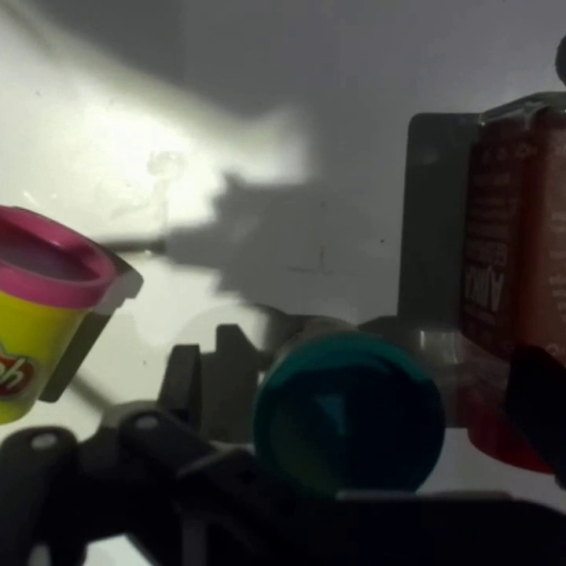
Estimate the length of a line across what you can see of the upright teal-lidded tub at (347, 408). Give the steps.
Real size ≈ 5.1 cm
Edges: (253, 416), (443, 405)
Size in the image = √((443 − 253)² + (416 − 405)²) = 190 px
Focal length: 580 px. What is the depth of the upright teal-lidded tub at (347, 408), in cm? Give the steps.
Depth = focal length × real size ÷ size in the image = 580 × 5.1 ÷ 190 = 15.6 cm
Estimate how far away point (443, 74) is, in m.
0.19
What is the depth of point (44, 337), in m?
0.17
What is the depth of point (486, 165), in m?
0.18
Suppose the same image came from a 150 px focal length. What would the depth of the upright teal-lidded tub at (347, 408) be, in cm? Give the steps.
Depth = focal length × real size ÷ size in the image = 150 × 5.1 ÷ 190 = 4.0 cm
